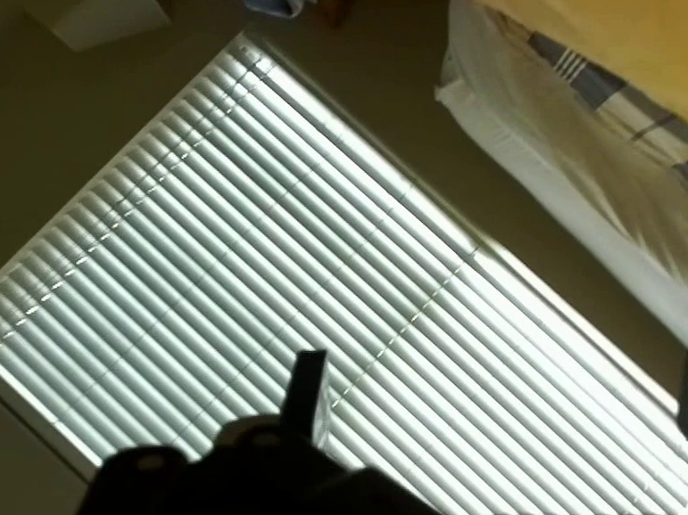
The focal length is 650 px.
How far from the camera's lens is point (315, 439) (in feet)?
0.415

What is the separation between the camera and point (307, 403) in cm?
13.0

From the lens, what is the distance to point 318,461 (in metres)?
0.109

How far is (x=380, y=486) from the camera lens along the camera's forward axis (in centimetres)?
9.4
